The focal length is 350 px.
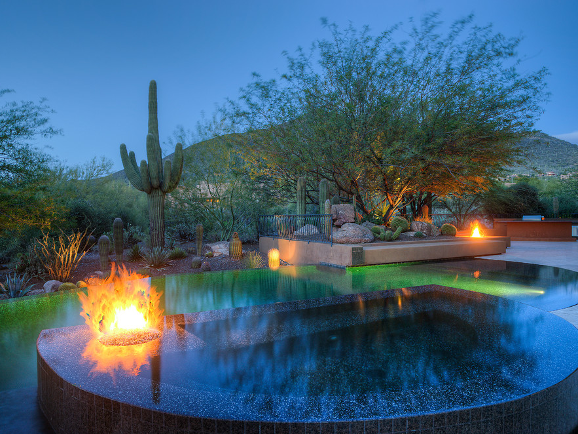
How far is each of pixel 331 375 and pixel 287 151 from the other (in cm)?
1065

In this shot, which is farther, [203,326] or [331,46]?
[331,46]

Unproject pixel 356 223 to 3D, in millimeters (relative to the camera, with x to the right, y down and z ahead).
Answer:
(2015, 187, 10442)

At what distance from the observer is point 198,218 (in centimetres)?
1564

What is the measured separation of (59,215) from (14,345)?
28.3ft

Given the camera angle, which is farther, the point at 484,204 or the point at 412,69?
the point at 484,204

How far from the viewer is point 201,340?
2.98 metres

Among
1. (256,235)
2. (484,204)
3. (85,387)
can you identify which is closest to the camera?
(85,387)

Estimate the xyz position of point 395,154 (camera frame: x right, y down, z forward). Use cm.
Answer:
(337, -198, 1106)

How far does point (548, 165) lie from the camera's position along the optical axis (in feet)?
128

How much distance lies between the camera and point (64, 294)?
493 cm

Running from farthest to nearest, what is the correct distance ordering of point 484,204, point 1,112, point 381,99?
point 484,204
point 381,99
point 1,112

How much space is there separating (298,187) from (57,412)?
384 inches

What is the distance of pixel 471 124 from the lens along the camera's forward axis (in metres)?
10.9

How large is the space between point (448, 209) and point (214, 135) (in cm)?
1929

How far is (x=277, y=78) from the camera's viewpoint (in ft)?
41.0

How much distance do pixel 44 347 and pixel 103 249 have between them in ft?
20.1

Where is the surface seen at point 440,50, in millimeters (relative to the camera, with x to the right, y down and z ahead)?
(5038, -5518, 11662)

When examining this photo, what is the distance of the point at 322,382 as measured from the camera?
2255 millimetres

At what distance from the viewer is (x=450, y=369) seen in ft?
8.16

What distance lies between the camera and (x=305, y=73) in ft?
39.5

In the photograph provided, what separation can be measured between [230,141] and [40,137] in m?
6.80

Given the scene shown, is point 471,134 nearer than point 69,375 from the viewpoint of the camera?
No
